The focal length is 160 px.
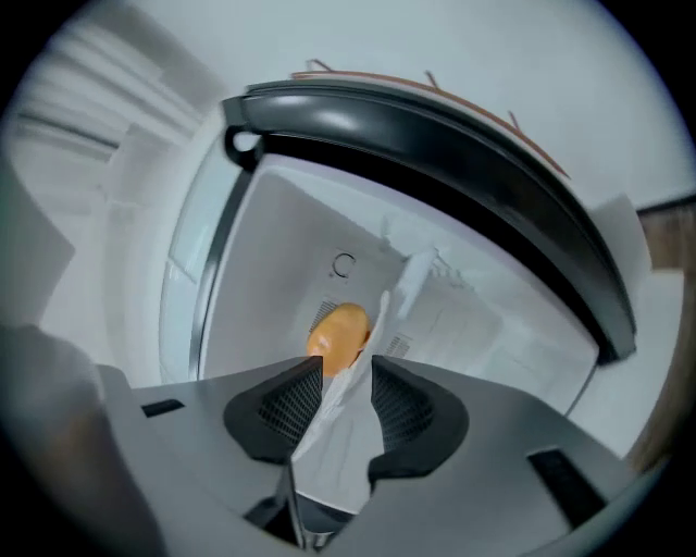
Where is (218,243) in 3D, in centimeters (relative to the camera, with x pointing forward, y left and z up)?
(12.0, 11.2, 2.8)

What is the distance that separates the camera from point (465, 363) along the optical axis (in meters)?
0.263

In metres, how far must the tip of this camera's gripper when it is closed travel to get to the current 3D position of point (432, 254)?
0.105

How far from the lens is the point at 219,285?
12.2cm

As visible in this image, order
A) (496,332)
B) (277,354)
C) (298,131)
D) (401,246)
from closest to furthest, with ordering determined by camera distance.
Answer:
(298,131), (401,246), (496,332), (277,354)

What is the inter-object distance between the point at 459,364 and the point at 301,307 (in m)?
0.339

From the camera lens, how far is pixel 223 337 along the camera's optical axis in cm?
14.7

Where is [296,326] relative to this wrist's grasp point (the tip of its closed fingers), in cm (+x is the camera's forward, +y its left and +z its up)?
(22.1, 9.9, -5.6)

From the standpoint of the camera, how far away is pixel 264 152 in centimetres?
10.6

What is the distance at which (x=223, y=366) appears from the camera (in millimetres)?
161

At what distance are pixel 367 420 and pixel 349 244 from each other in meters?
0.380

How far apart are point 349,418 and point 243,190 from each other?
423 mm

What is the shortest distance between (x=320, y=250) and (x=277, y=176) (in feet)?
0.600

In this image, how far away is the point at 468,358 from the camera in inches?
10.33

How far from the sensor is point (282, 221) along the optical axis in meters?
0.152

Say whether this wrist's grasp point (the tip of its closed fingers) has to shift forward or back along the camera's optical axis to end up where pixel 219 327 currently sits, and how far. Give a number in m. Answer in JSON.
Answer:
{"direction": "forward", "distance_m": 0.031}

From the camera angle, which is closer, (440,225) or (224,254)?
(440,225)

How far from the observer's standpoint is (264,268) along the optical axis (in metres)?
0.167

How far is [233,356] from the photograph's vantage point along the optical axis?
0.573ft

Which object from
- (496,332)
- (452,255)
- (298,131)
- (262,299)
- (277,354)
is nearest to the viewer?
(298,131)

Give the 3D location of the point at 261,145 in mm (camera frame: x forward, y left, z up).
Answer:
(105, 70, 107)

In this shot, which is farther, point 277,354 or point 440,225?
point 277,354

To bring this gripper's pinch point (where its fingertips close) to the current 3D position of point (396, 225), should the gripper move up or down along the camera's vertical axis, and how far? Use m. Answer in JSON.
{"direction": "up", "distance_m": 0.091}

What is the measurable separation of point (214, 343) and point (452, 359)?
1.257 ft

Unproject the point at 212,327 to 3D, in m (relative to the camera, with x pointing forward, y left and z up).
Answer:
(0.130, 0.130, -0.052)

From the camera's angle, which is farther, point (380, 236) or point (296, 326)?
point (296, 326)

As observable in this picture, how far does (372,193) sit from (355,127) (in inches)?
1.58
